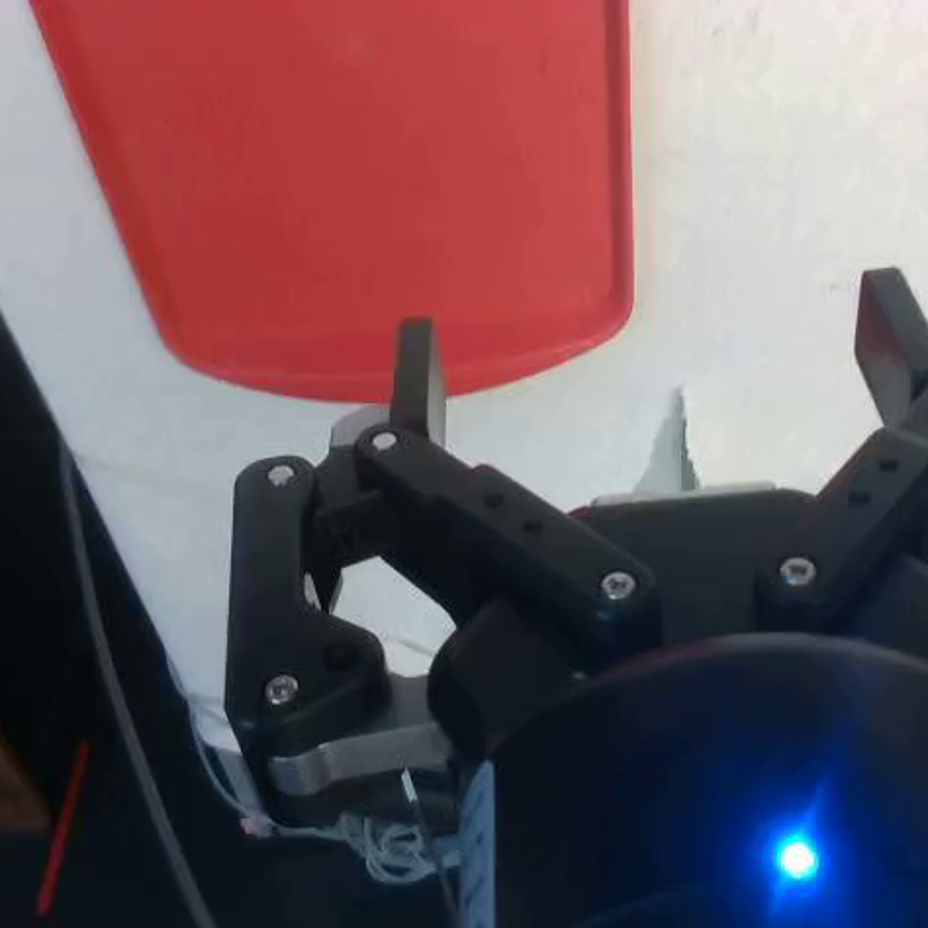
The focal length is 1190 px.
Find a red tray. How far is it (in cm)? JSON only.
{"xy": [329, 163], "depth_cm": 59.0}
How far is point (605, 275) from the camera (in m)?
0.631
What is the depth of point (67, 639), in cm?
197.1
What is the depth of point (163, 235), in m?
0.624
